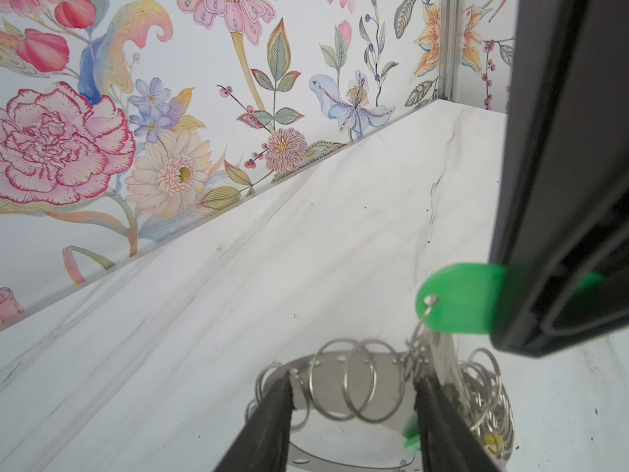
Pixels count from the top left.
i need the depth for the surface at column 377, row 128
about 68.3 cm

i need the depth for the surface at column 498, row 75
about 62.4 cm

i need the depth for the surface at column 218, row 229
about 49.5 cm

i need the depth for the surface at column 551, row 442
about 20.4 cm

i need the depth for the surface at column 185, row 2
about 41.3 cm

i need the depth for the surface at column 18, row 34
about 35.8 cm

